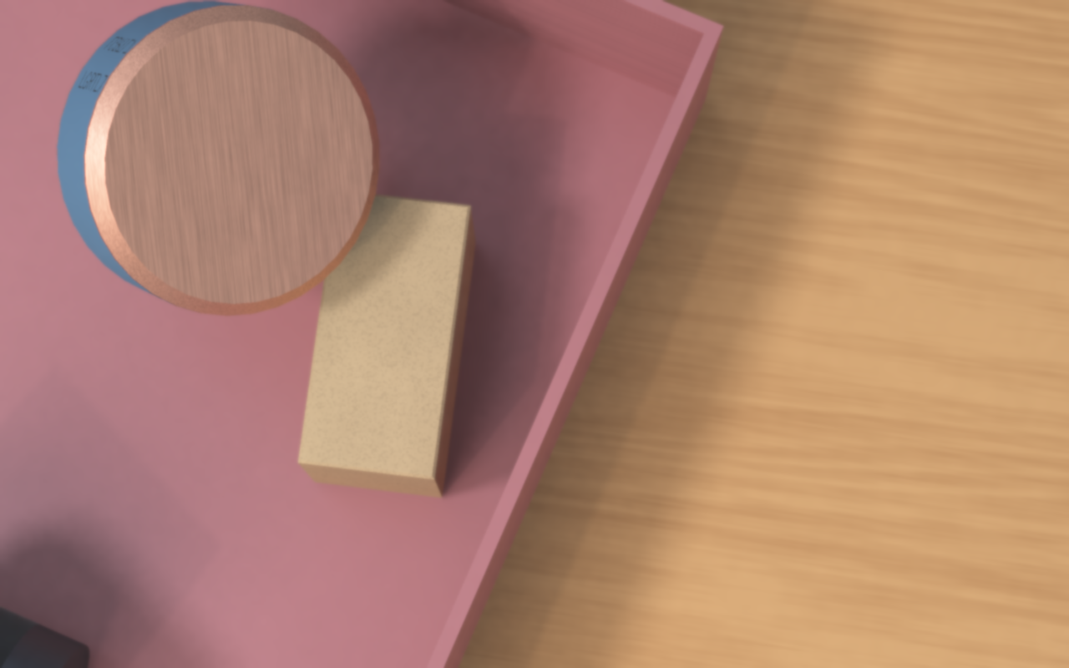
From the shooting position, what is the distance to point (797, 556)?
706 mm

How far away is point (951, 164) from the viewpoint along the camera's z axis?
727 millimetres

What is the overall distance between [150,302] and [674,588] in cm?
18.5

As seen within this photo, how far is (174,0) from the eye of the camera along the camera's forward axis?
73.5 centimetres

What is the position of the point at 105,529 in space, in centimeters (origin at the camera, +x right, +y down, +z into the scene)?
(-13.1, 6.0, 70.5)

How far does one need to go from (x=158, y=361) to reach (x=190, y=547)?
59 millimetres

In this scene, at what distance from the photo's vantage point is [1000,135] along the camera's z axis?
729mm

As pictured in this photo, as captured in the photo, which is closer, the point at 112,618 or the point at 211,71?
the point at 211,71

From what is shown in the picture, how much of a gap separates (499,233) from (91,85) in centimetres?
15.3

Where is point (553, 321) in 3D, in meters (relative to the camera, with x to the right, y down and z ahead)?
(0.006, -0.004, 0.716)

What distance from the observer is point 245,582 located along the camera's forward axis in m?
0.702

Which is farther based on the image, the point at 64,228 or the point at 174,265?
the point at 64,228

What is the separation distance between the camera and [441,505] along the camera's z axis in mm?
706

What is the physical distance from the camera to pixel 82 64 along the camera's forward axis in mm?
732

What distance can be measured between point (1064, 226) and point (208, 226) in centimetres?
27.3

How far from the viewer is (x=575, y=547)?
0.707m
